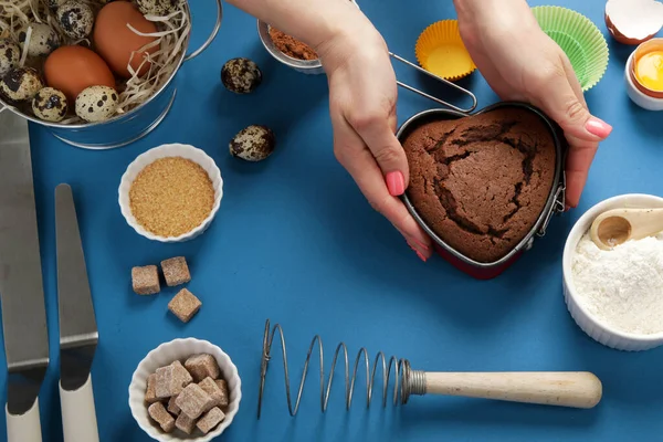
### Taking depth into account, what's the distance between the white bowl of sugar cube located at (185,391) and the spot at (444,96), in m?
approx. 0.317 m

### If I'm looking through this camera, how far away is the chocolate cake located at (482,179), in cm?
approx. 83.8 cm

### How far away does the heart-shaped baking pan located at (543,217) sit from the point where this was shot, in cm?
approx. 83.5 cm

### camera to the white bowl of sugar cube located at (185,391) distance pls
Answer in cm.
approx. 84.0 cm

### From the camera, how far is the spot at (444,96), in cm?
approx. 95.1 cm

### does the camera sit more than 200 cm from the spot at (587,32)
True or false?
false

